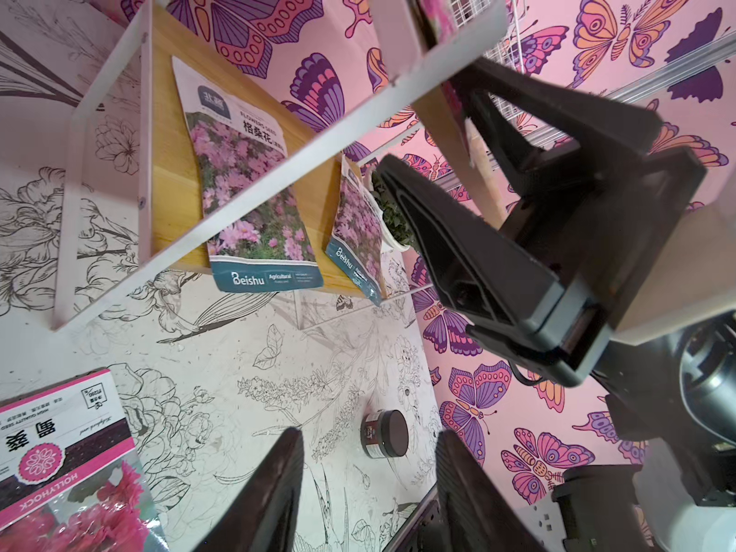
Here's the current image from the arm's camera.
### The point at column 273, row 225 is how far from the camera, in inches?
10.3

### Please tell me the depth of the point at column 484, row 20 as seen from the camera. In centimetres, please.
8.4

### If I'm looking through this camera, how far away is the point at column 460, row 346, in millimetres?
868

